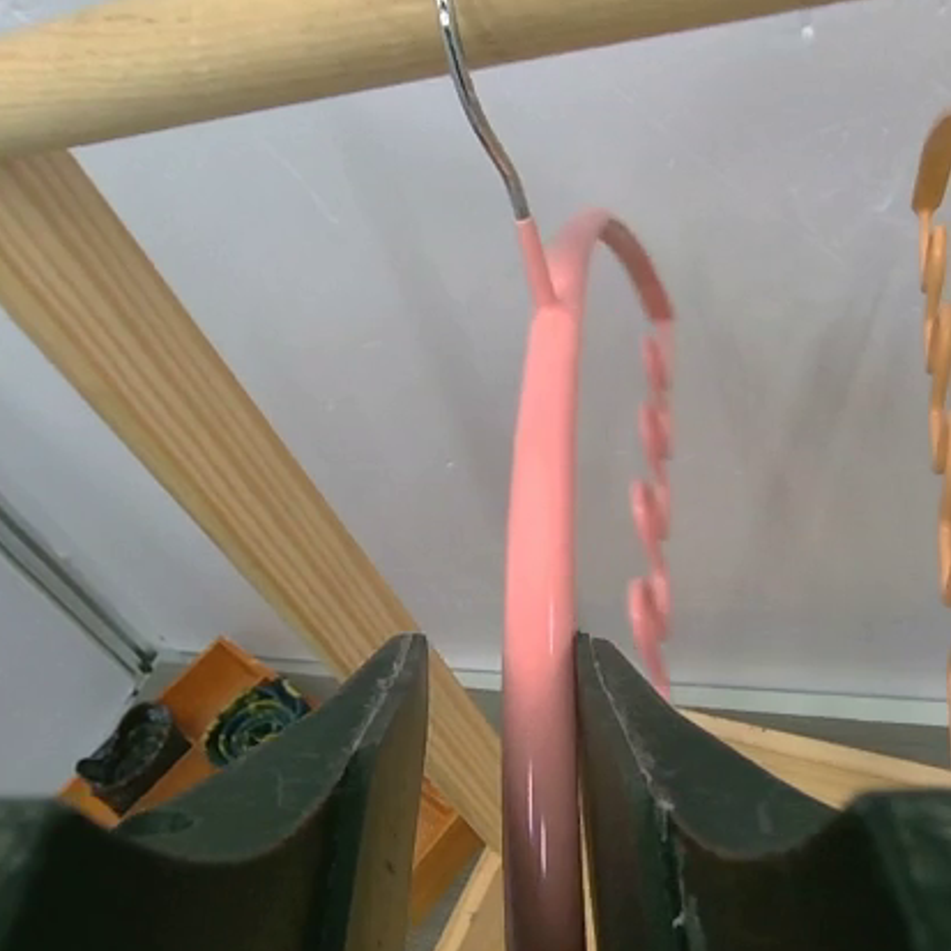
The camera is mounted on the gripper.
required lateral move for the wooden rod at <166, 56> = Left.
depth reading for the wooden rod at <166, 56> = 19 cm.
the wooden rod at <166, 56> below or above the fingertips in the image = Above.
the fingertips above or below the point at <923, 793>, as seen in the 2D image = Above.
